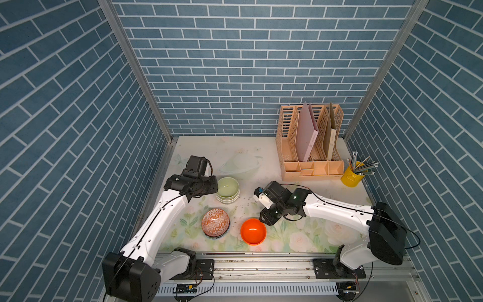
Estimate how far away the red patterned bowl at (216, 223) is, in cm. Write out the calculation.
Opposite edges: (201, 223), (230, 223)
Physical size ≈ 12.5 cm
Size in pixels = 230 - 201 = 29 px
Focal length ≈ 190 px
Distance = focal length · physical size / size in pixels = 190 · 12.5 / 29 = 81.9 cm
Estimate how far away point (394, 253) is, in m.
0.424
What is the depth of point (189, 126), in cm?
120.5
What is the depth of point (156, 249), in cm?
43.5
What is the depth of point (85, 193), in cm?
62.9
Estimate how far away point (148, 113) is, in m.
1.027
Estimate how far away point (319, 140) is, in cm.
110.5
